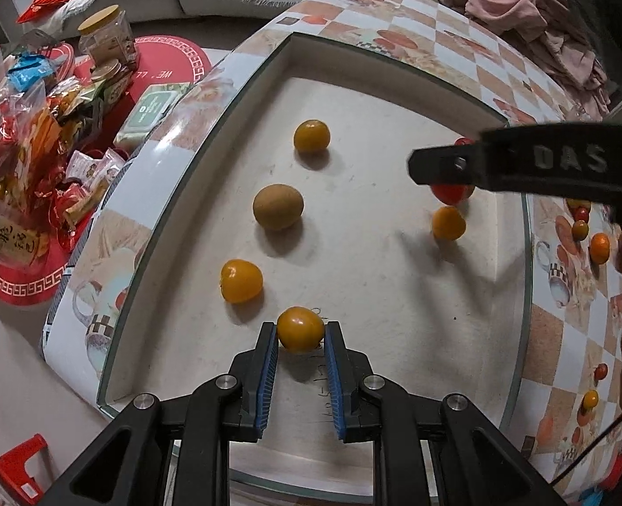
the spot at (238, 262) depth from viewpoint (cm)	12.9
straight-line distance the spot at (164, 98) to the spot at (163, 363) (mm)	416
